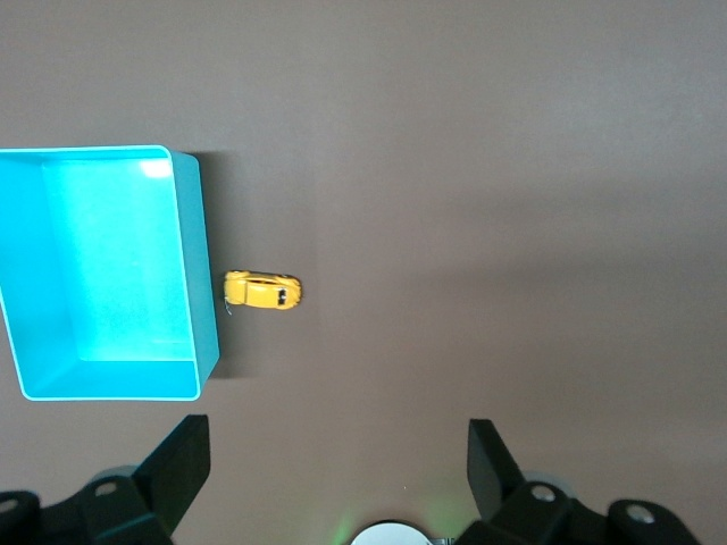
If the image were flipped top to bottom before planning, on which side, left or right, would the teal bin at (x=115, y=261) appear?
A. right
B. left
B
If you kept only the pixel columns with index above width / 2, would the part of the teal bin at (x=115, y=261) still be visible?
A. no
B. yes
A
